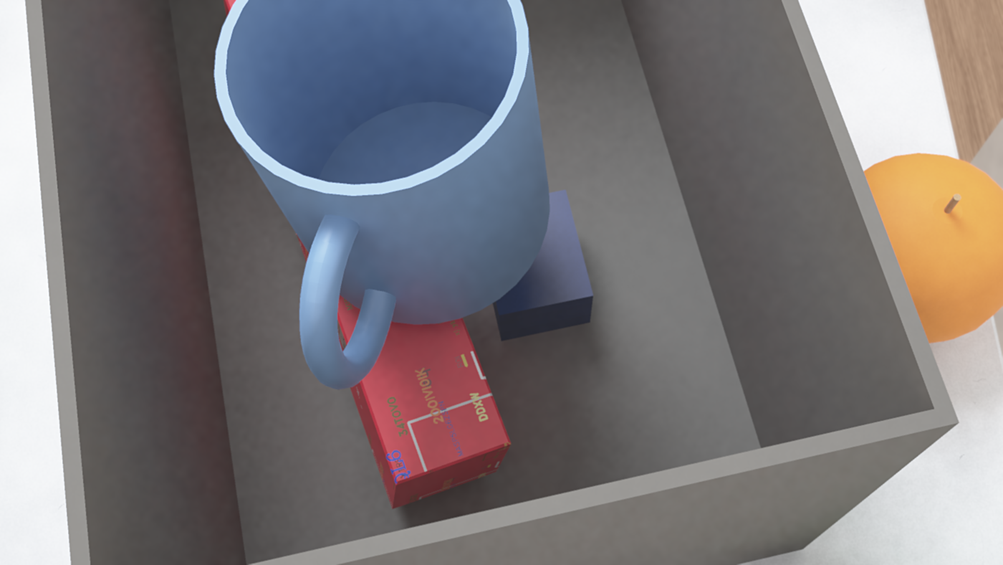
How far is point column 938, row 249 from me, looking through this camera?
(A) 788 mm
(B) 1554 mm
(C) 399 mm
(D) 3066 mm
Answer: (C) 399 mm
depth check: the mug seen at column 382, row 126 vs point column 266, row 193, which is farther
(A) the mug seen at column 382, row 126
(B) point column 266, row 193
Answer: (B) point column 266, row 193
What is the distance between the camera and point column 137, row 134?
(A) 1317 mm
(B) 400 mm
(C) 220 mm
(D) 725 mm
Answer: (B) 400 mm
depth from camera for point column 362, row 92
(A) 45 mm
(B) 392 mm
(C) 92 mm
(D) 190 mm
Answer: (B) 392 mm
